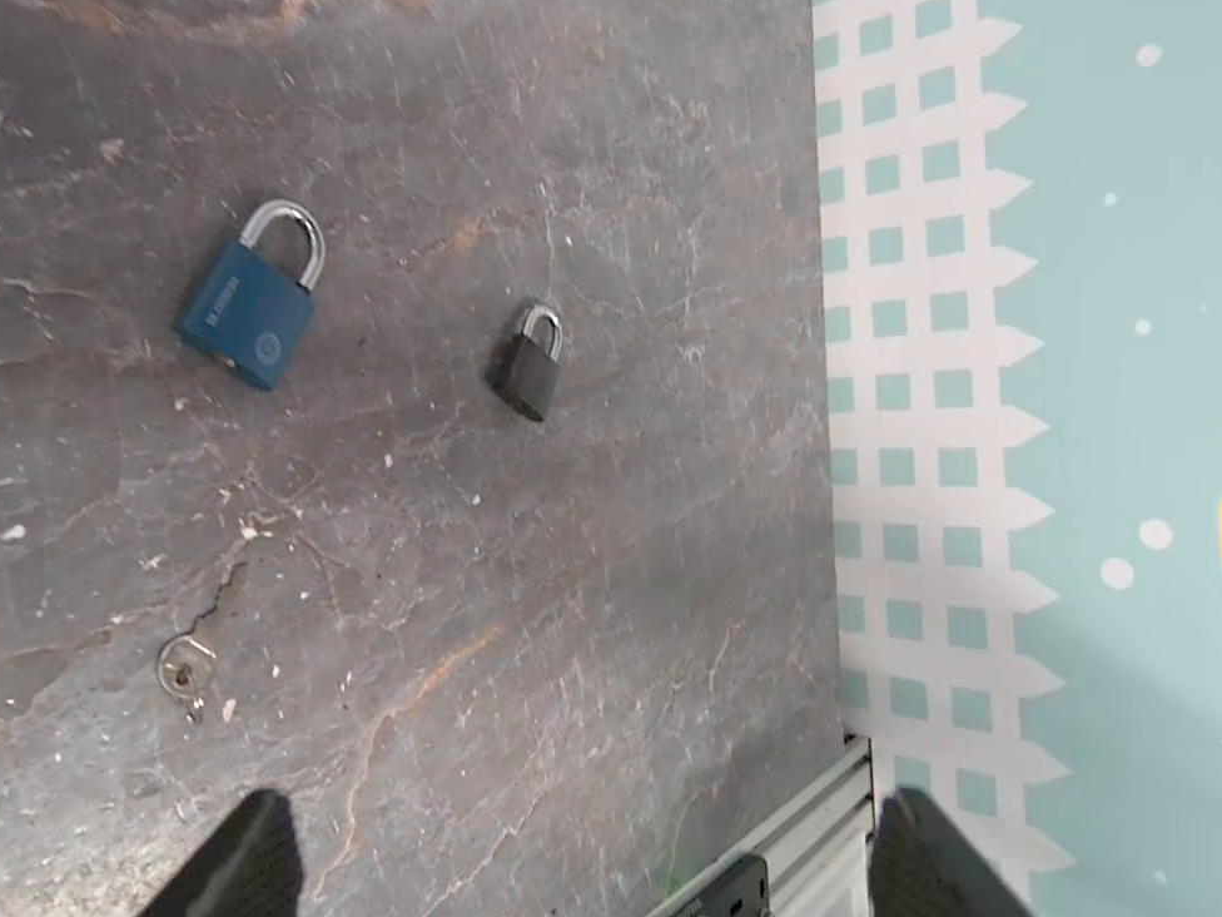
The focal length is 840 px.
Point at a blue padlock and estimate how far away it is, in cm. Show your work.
Position in the image: (252, 311)
Edges: (218, 258), (309, 318)
Size in the image = √((309 − 218)² + (318 − 258)²) = 109 px
Physical size ≈ 3.5 cm
Depth = focal length × physical size / size in the image = 840 × 3.5 / 109 = 27.0 cm
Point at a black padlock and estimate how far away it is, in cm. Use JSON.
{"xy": [527, 373], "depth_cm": 39.9}
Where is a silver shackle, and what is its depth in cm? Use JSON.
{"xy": [277, 207], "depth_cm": 30.3}
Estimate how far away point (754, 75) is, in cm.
64.1
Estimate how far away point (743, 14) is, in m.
0.63
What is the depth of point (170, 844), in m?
0.27
